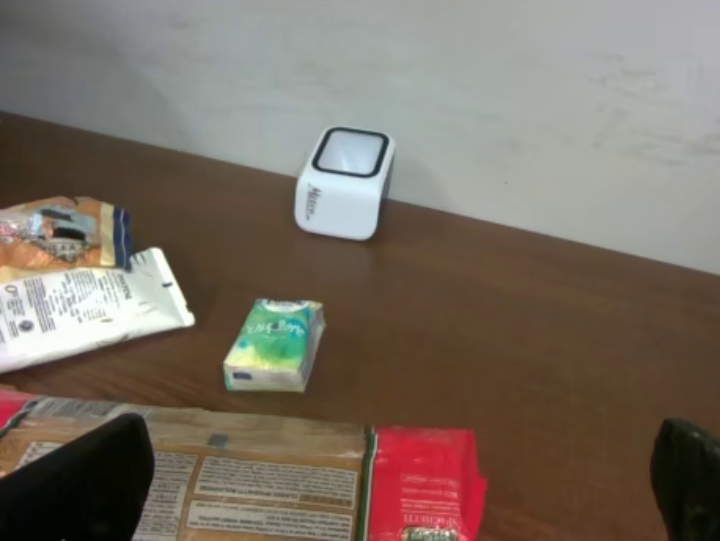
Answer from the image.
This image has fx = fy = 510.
Prompt: how much further forward from the jaw tips to the snack bag at x=60, y=233
Tell me briefly.
Response: 0.273 metres forward.

Prompt: How far forward, along the gripper's axis, is the green tissue pack from the tips of the jaws? Tell me briefly.
Response: The green tissue pack: 0.204 metres.

Prompt: Sideways distance, fingertips to the snack bag at x=60, y=233? Tell me briefly.
Response: Looks like 0.252 metres left.

